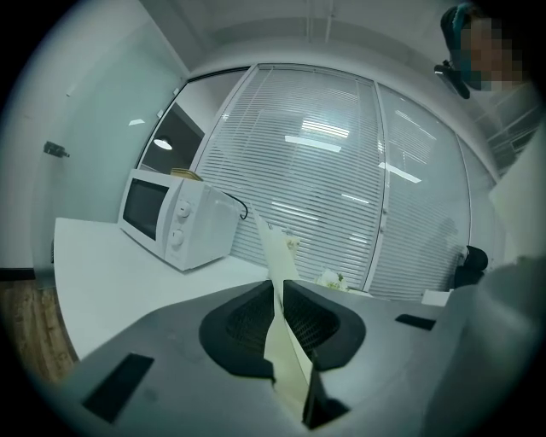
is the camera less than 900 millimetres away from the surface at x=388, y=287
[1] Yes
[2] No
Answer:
1
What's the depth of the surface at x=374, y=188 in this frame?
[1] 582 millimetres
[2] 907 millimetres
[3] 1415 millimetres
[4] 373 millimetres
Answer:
1
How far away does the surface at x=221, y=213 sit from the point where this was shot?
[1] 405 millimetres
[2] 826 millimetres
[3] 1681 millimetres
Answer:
1
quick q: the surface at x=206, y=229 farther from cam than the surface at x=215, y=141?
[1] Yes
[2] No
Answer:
2
